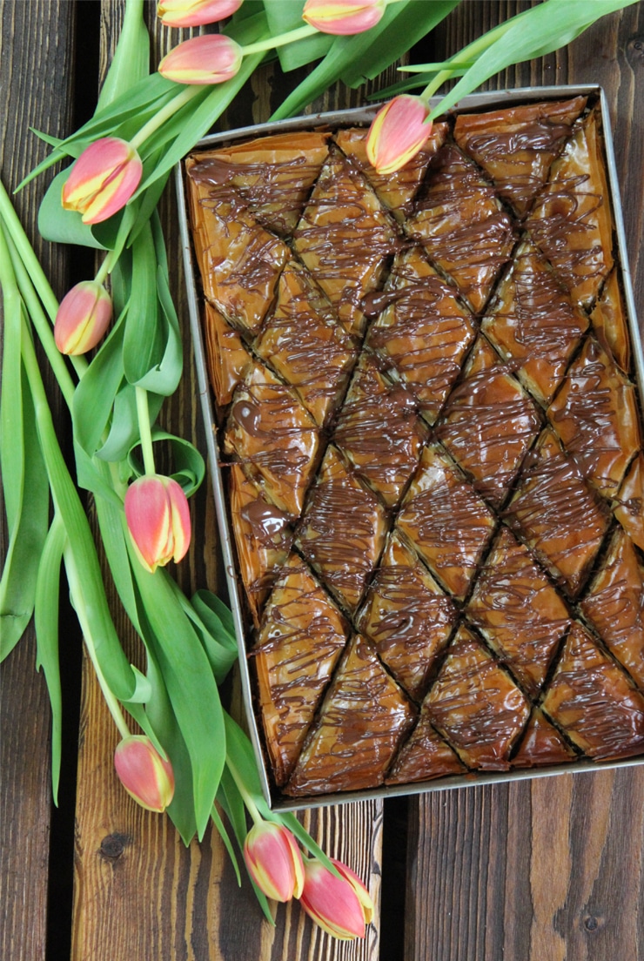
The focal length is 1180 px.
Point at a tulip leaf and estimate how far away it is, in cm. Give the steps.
Position in the image: (52, 635)
Endpoints: (55, 514), (55, 803)
Size in pixels = 803 - 514 = 289 px
Physical size: about 15.8 cm
Depth = focal length * physical size / size in pixels = 1180 * 15.8 / 289 = 64.5 cm
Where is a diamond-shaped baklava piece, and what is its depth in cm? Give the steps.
Position in the image: (295, 661)
Endpoints: (279, 783), (305, 564)
Size in pixels = sqrt((305 - 279)^2 + (783 - 564)^2) = 221 px
Physical size: about 11.4 cm
Depth = focal length * physical size / size in pixels = 1180 * 11.4 / 221 = 60.9 cm
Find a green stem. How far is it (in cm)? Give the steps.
Position in the image: (90, 640)
Endpoints: (65, 546), (121, 736)
Size in pixels = sqrt((121 - 65)^2 + (736 - 546)^2) = 198 px
Physical size: about 10.9 cm
Depth = focal length * physical size / size in pixels = 1180 * 10.9 / 198 = 65.0 cm
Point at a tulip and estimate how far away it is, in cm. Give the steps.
Position in the image: (157, 520)
Endpoints: (150, 473), (164, 566)
Size in pixels = sqrt((164 - 150)^2 + (566 - 473)^2) = 94 px
Physical size: about 4.8 cm
Depth = focal length * physical size / size in pixels = 1180 * 4.8 / 94 = 60.3 cm
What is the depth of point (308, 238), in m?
0.610
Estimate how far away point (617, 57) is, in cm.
67.2
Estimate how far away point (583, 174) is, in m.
0.606
